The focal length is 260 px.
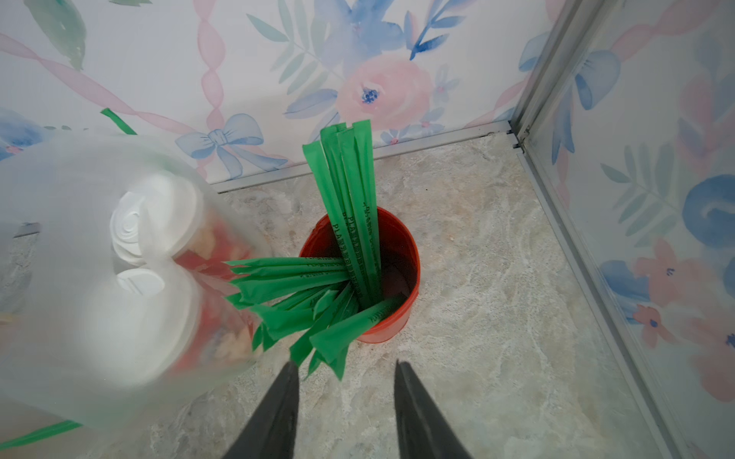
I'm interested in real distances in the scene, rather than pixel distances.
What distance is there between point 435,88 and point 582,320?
347 mm

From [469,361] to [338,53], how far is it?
39.6 cm

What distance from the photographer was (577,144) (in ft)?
1.173

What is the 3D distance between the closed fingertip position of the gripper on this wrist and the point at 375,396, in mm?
254

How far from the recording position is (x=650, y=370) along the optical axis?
11.57 inches

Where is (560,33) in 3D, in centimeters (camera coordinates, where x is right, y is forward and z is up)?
(26.8, 32.8, 23.4)

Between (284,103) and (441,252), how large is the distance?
1.011 feet

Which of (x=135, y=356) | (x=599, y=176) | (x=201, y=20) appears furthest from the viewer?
(x=599, y=176)

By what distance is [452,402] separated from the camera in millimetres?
293

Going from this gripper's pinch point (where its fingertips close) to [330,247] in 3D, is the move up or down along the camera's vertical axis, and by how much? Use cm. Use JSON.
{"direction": "up", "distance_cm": 3.4}

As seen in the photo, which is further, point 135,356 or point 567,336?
point 567,336

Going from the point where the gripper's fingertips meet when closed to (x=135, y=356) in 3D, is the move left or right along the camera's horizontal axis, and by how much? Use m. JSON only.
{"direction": "left", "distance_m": 0.149}

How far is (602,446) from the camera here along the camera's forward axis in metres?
0.260

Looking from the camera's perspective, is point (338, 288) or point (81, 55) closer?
point (338, 288)

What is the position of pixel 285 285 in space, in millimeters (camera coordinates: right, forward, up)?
(-46, 180, -37)

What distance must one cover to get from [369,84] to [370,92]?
0.013m

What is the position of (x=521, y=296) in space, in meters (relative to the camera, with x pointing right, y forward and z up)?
(0.215, 0.324, -0.079)

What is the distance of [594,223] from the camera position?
13.62 inches

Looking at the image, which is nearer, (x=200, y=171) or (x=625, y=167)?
(x=625, y=167)

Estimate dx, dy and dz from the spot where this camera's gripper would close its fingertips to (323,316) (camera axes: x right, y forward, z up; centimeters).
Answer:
(-1.9, 7.4, -0.3)

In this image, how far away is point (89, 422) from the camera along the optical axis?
168 millimetres

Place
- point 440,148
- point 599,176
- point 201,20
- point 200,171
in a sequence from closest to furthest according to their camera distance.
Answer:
1. point 201,20
2. point 599,176
3. point 440,148
4. point 200,171

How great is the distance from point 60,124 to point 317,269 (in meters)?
0.452

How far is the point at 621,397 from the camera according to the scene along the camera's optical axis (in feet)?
0.895

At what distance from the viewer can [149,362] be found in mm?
182

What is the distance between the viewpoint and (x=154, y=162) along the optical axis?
23.8cm

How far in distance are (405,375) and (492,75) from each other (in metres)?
0.444
